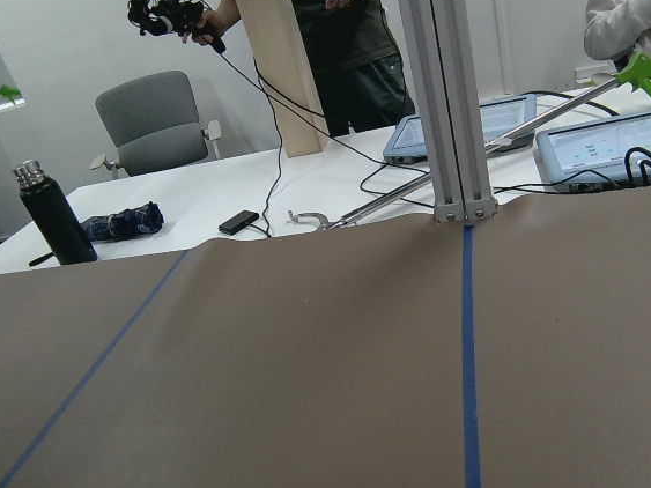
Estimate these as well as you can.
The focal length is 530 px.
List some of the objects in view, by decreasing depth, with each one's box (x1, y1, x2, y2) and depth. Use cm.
1. gray office chair: [89, 71, 221, 178], 253.3 cm
2. folded dark umbrella: [81, 202, 164, 242], 113.0 cm
3. black thermos bottle: [13, 161, 97, 265], 100.1 cm

